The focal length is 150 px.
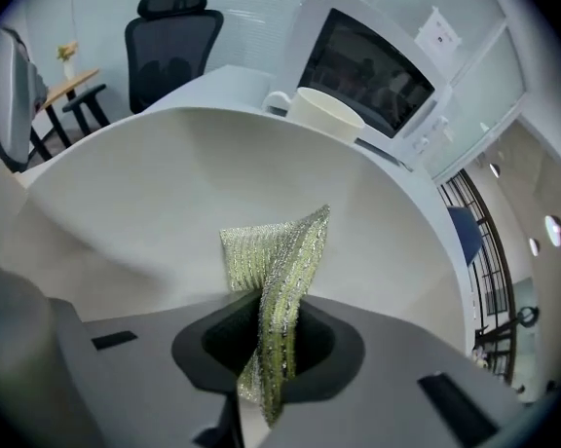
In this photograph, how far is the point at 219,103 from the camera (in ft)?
0.782

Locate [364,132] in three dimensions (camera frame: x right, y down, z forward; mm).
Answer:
(196, -206, 280)

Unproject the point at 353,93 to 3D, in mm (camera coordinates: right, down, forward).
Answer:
(142, -246, 207)

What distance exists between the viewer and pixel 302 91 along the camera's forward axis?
126 mm

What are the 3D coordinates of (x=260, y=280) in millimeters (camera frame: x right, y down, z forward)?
(-15, 44, 109)

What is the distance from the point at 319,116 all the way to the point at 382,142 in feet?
0.991

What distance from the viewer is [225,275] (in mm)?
114

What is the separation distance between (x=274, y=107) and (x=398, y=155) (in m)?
0.349

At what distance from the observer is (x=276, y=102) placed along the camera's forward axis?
0.234m

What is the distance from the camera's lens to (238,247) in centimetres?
11.5

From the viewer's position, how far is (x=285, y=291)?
0.280 ft

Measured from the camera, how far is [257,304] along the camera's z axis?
0.088 meters

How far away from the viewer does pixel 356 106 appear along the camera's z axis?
0.231 metres

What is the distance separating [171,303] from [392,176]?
0.460 metres

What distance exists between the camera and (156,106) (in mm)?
183
